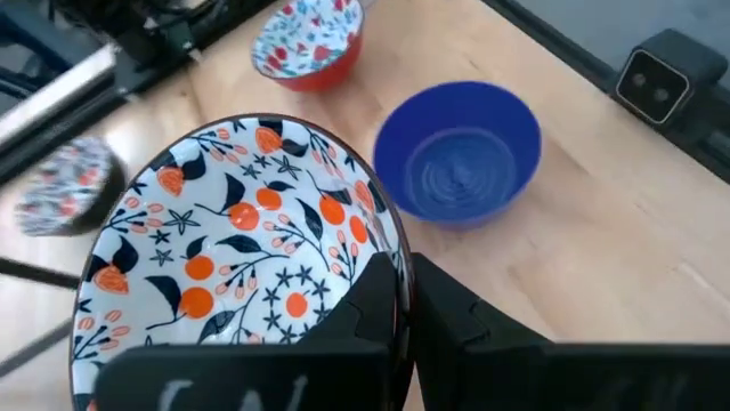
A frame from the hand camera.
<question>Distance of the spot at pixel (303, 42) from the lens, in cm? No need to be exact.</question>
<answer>41 cm</answer>
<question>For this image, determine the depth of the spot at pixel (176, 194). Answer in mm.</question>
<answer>148 mm</answer>
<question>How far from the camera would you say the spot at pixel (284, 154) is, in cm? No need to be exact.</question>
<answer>14 cm</answer>
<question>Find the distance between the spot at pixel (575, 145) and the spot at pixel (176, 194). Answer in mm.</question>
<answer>282 mm</answer>
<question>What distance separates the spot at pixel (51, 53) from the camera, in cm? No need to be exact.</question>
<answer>174 cm</answer>
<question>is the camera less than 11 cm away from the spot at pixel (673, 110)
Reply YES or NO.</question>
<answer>NO</answer>
